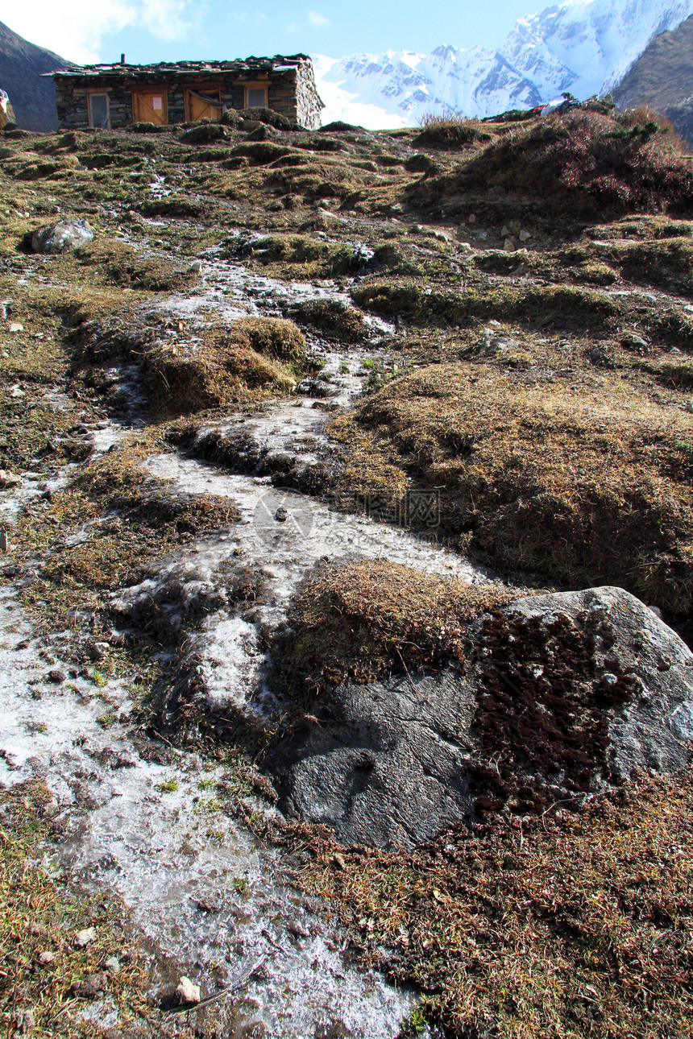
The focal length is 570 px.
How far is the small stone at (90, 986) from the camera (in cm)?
235.7
